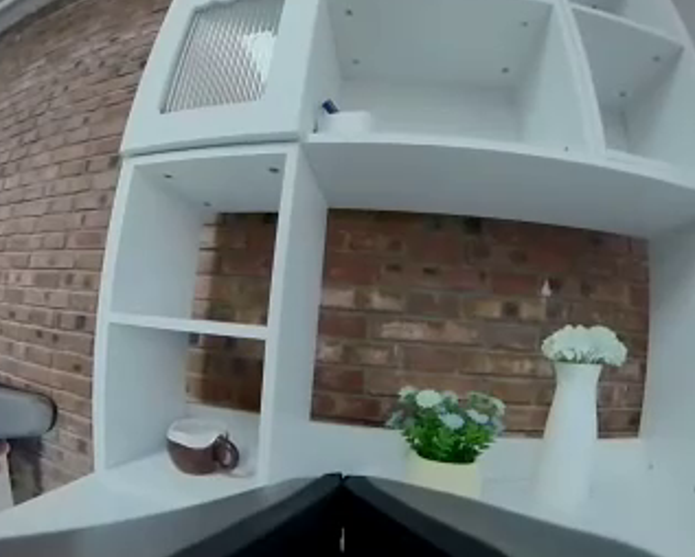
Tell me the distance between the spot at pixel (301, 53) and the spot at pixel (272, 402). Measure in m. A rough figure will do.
0.47
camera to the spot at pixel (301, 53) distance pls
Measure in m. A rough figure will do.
0.43
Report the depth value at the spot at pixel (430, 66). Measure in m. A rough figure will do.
0.63
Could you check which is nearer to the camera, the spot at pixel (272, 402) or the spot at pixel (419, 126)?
spot at pixel (272, 402)
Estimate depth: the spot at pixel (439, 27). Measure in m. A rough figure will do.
0.53
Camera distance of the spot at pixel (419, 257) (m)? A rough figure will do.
0.69
